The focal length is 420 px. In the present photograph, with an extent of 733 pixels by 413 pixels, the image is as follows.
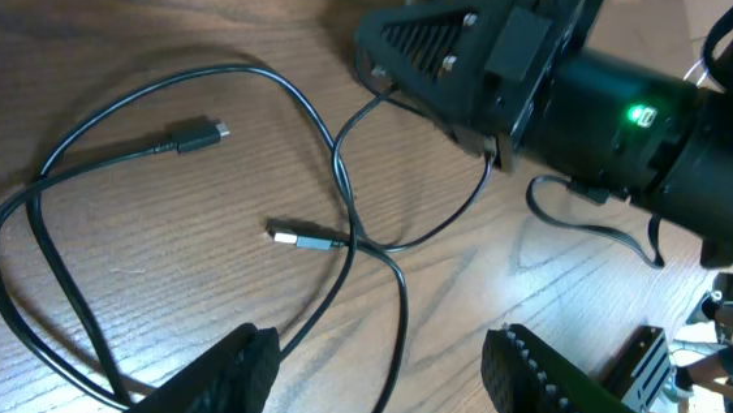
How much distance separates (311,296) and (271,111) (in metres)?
0.107

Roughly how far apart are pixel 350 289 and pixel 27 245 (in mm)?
158

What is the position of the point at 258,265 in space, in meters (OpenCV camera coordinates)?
(-0.057, 0.031, 0.228)

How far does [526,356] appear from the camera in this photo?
0.248 ft

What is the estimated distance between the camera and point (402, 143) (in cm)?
29.1

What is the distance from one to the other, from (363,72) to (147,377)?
0.667ft

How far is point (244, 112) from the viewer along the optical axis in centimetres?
22.7

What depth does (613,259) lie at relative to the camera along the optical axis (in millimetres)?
468

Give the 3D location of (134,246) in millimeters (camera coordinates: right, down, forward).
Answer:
(-105, 18, 195)

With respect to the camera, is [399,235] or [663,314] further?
[663,314]

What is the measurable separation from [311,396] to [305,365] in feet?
0.062

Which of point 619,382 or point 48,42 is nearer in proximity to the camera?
point 48,42

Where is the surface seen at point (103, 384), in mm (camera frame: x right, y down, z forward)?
(-113, 77, 187)

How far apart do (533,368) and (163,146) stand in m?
0.186

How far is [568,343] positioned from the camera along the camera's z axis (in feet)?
1.332

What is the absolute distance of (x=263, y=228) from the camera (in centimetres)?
23.1

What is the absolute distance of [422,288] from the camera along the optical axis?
0.973 feet

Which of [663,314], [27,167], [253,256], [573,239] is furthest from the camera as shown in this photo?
[663,314]

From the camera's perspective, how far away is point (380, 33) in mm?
212

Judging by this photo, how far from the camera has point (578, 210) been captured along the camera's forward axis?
1.398 feet

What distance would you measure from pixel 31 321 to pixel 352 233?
153 millimetres

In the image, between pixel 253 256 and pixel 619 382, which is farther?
pixel 619 382

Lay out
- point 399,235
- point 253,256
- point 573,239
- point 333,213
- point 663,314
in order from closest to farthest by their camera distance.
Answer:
point 253,256, point 333,213, point 399,235, point 573,239, point 663,314
